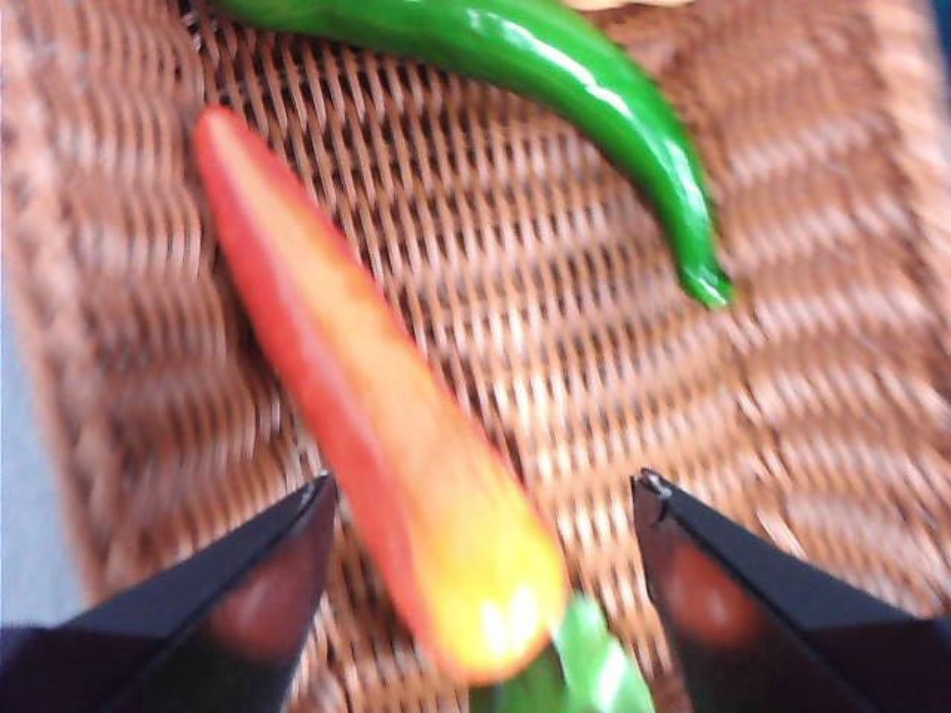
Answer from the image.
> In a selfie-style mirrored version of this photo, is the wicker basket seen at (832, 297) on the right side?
No.
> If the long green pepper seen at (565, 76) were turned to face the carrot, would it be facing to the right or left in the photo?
Left.
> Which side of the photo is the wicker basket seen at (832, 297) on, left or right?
Right.
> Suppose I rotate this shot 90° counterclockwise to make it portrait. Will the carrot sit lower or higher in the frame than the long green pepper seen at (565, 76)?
Lower.
